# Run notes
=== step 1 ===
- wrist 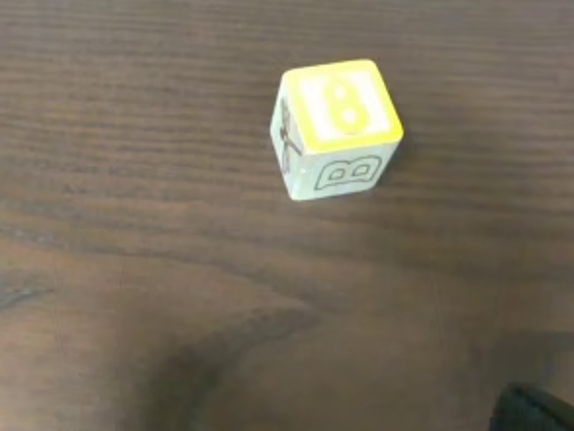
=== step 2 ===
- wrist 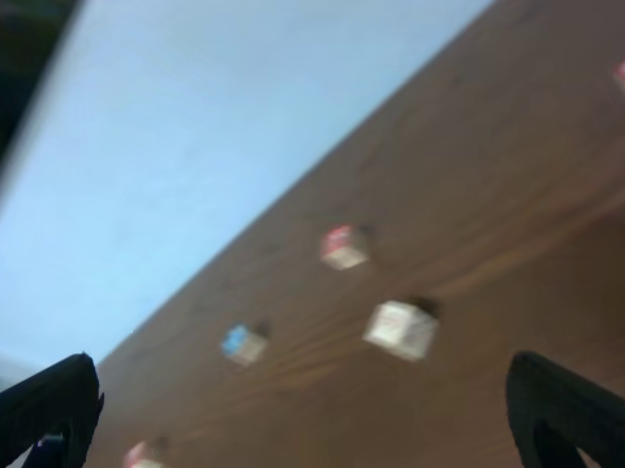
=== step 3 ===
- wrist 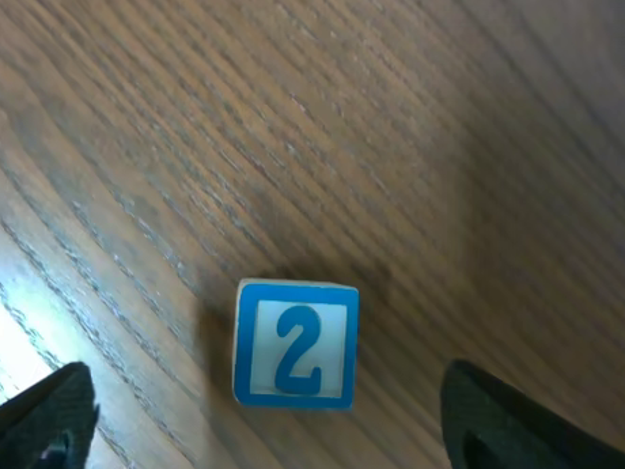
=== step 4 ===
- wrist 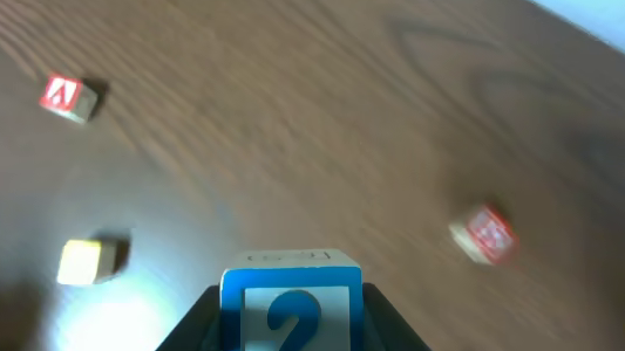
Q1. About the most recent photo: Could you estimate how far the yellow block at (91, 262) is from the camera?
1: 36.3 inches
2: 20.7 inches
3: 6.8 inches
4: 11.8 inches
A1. 4

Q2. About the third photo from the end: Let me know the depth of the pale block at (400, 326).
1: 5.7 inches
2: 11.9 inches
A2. 2

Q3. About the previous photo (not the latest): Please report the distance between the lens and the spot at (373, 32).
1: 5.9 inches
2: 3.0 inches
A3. 1

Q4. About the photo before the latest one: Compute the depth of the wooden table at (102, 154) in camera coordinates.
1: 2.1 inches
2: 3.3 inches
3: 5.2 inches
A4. 3

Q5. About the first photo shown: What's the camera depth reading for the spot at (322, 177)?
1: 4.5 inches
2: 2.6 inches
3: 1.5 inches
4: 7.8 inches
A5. 4

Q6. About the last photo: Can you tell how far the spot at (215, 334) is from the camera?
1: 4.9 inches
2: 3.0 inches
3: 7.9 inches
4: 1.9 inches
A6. 2

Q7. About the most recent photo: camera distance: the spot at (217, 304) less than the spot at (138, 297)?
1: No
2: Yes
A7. 2

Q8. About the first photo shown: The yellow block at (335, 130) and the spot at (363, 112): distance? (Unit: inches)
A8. 0.4 inches

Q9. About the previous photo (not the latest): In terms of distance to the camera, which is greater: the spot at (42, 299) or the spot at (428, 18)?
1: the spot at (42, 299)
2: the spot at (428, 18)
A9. 2

